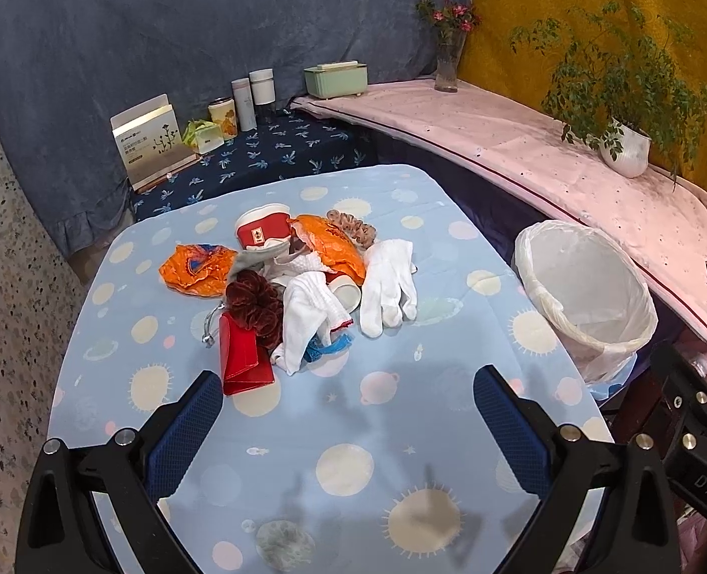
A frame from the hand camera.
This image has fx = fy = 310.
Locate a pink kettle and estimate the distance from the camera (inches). not in view
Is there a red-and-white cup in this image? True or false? true
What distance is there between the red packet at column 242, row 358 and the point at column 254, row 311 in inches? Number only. 1.9
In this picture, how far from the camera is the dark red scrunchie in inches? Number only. 11.7
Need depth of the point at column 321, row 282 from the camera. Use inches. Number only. 11.9
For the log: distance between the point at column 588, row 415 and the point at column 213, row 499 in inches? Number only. 14.9
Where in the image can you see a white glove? column 390, row 279
